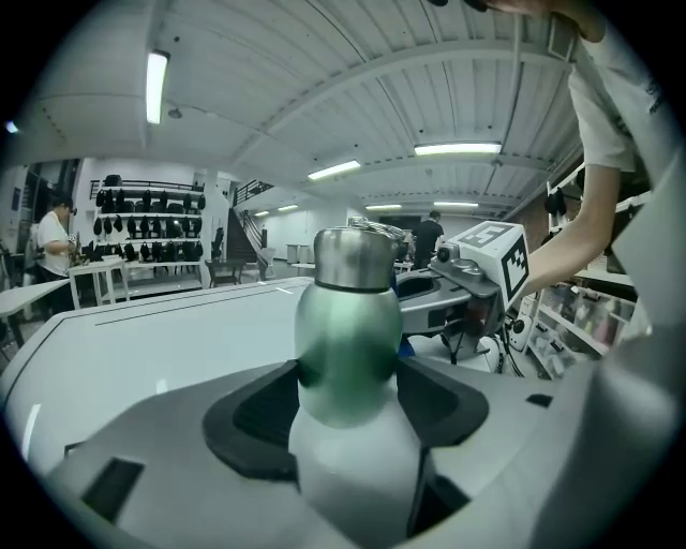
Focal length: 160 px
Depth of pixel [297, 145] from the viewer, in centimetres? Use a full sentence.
Seen from the camera, pixel [297, 145] lies at a depth of 231 cm.
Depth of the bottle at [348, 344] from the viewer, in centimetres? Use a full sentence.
Seen from the camera, the bottle at [348, 344] lies at a depth of 7 cm.
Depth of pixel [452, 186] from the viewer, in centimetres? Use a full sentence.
Seen from the camera, pixel [452, 186] lies at a depth of 308 cm.
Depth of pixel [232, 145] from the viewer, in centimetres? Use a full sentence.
Seen from the camera, pixel [232, 145] lies at a depth of 210 cm.
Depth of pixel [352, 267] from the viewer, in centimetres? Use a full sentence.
Seen from the camera, pixel [352, 267] lies at a depth of 7 cm.
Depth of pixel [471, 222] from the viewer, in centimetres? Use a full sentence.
Seen from the camera, pixel [471, 222] lies at a depth of 410 cm.
